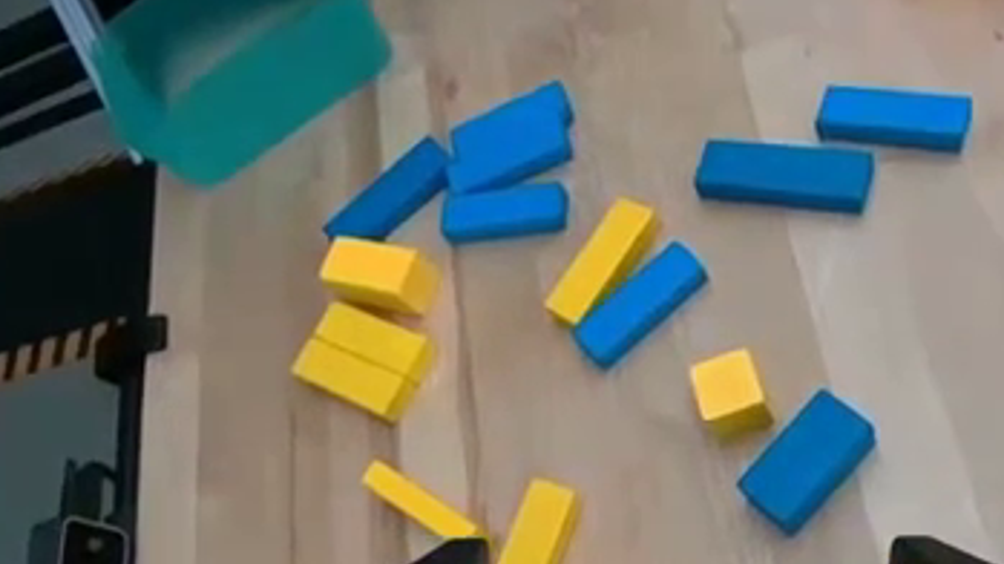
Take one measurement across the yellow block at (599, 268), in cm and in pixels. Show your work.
Actual size ~ 7.9 cm
Opposite edges: (562, 321), (645, 204)
Apparent size = sqrt((645 - 562)**2 + (321 - 204)**2) = 143 px
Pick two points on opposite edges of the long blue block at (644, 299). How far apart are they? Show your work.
Actual size ~ 7.5 cm
Opposite edges: (584, 353), (691, 257)
Apparent size = sqrt((691 - 584)**2 + (353 - 257)**2) = 144 px
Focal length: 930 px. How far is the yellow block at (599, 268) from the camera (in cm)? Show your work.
Distance = focal length * actual size / apparent size = 930 * 7.9 / 143 = 51.4 cm
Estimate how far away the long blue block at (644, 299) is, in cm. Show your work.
Distance = focal length * actual size / apparent size = 930 * 7.5 / 144 = 48.4 cm
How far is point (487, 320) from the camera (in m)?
0.534
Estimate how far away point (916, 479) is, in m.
0.427
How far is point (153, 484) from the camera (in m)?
0.572
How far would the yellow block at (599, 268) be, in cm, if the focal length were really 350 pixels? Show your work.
Distance = focal length * actual size / apparent size = 350 * 7.9 / 143 = 19.3 cm
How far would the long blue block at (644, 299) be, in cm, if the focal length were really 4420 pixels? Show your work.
Distance = focal length * actual size / apparent size = 4420 * 7.5 / 144 = 230.2 cm
